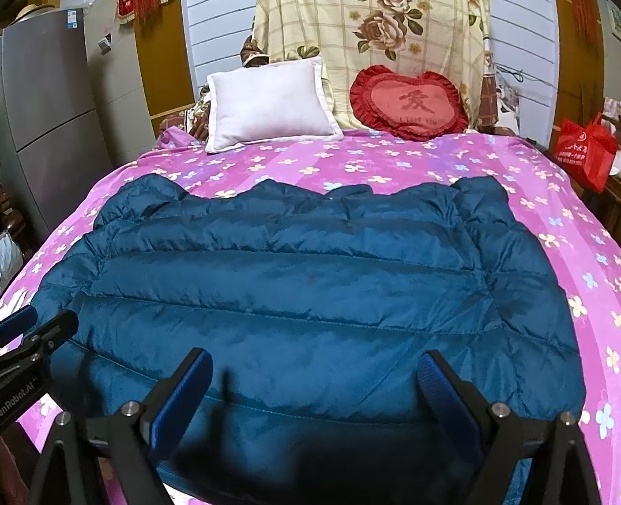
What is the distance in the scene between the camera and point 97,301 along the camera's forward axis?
180mm

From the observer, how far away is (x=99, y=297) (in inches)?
7.54

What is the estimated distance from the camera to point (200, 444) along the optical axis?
10.1cm

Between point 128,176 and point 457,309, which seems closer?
point 457,309

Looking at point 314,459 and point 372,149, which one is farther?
point 372,149

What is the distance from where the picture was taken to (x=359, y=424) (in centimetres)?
10.8

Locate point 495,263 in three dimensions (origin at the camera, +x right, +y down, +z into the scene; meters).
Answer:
(0.142, 0.005, 0.172)

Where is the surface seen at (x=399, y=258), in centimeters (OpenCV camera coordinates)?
(6.3, 0.4, 18.4)

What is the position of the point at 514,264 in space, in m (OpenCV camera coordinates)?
(0.154, 0.005, 0.161)

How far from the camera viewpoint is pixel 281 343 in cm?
13.7

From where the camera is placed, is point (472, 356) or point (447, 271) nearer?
point (472, 356)

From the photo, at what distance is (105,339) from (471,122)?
3.812 ft

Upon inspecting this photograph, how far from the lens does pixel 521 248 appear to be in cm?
16.4

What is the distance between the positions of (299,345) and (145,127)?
67.43 inches

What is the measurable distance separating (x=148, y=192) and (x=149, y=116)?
1.38 meters

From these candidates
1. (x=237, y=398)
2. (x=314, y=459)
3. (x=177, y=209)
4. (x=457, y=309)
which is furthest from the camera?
(x=177, y=209)

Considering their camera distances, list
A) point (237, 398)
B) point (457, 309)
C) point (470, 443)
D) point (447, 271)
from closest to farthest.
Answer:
point (470, 443), point (237, 398), point (457, 309), point (447, 271)

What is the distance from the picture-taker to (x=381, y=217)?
0.22m

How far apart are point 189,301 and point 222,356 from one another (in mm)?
53

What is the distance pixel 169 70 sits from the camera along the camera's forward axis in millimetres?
1019

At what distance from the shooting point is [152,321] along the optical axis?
0.500 ft

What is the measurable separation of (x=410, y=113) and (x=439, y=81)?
244mm

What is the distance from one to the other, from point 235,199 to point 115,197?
0.19 metres
